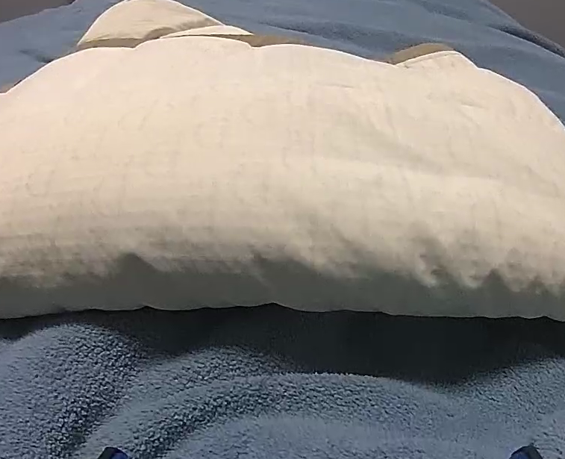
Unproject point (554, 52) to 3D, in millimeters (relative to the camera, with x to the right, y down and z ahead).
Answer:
(334, -248, 492)

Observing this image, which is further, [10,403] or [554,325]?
[554,325]

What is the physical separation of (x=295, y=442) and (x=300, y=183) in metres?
0.100

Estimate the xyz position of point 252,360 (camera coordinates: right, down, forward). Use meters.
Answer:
(-0.013, 0.056, 0.193)

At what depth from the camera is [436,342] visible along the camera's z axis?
0.200m

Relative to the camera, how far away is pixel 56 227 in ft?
0.606

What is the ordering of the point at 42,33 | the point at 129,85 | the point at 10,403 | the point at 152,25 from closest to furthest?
1. the point at 10,403
2. the point at 129,85
3. the point at 152,25
4. the point at 42,33

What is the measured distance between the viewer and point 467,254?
6.76 inches

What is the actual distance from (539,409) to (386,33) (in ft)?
1.571

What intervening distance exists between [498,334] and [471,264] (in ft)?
0.183

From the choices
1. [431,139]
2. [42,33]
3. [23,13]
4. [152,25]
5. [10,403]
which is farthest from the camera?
[23,13]

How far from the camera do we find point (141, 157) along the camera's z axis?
0.198 metres

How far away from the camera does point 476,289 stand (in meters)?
0.171

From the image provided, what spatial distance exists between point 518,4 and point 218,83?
80.72 inches

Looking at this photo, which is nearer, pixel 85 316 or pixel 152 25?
pixel 85 316

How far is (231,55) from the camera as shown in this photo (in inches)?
11.60

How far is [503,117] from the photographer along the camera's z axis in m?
0.232

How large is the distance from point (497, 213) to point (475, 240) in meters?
0.018

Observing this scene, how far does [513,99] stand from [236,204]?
0.193m

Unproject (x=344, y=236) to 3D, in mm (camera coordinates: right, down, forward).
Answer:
(23, 2, 174)

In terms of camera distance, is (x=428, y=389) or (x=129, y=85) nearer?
(x=428, y=389)

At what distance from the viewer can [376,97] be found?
230 mm

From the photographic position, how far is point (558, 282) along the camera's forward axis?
17.0 centimetres
